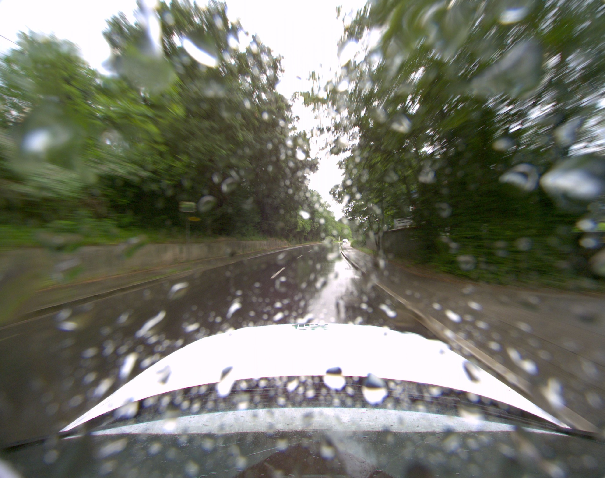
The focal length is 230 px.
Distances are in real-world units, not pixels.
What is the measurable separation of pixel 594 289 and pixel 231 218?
20.9m

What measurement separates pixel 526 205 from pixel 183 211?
49.2 feet

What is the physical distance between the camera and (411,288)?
665cm

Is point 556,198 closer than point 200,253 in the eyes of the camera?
Yes

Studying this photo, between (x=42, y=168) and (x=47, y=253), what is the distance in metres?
3.24

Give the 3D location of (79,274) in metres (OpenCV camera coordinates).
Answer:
(-7.25, 1.15, 7.20)

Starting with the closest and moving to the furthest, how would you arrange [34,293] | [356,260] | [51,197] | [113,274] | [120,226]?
[34,293], [51,197], [113,274], [120,226], [356,260]

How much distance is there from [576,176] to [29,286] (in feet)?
51.1

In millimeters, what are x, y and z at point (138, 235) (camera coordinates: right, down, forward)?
(-7344, -80, 9891)

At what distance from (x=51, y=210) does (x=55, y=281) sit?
86.7 inches

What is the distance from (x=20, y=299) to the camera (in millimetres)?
5330

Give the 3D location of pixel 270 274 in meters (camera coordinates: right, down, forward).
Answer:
(-1.52, 1.51, 9.47)

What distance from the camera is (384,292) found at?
6.39m

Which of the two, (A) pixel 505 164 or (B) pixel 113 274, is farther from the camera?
(B) pixel 113 274

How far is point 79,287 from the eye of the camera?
21.6ft

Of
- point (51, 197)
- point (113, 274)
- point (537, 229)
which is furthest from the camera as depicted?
point (113, 274)

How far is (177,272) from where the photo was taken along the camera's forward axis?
30.5 ft

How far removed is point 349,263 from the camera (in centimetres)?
1459

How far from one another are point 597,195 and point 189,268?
14352mm

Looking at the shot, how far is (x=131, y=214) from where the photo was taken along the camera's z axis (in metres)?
12.0

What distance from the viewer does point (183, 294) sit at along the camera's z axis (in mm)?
12851

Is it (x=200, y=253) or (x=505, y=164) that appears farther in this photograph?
(x=200, y=253)

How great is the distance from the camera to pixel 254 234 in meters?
27.7
